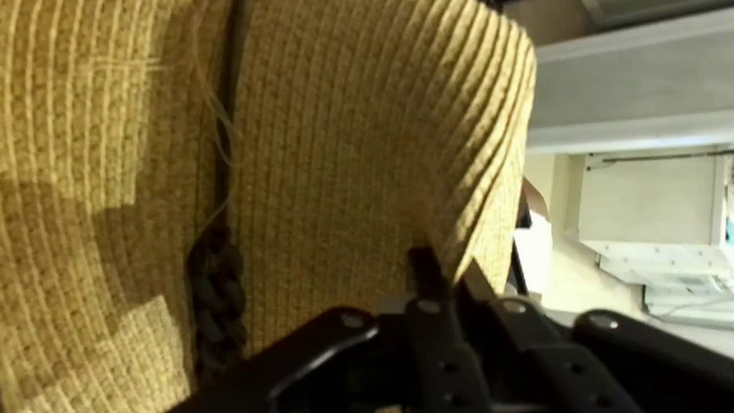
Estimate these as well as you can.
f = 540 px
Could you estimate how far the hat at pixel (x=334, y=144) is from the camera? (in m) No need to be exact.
The estimated depth of the hat at pixel (x=334, y=144) from the camera is 0.17 m.
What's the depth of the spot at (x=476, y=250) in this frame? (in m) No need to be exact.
Seen from the camera, the spot at (x=476, y=250) lies at a depth of 0.15 m.
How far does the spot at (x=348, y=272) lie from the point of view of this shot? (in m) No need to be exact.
The spot at (x=348, y=272) lies at roughly 0.17 m from the camera.
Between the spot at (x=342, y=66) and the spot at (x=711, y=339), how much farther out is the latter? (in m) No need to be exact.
The depth of the spot at (x=711, y=339) exceeds that of the spot at (x=342, y=66) by 4.00 m.
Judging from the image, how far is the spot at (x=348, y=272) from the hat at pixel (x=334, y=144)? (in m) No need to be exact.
The distance from the spot at (x=348, y=272) to the hat at pixel (x=334, y=144) is 0.04 m.
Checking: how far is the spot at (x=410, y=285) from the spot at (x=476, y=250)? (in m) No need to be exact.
Going straight from the spot at (x=410, y=285) to the spot at (x=476, y=250) covers 0.02 m.
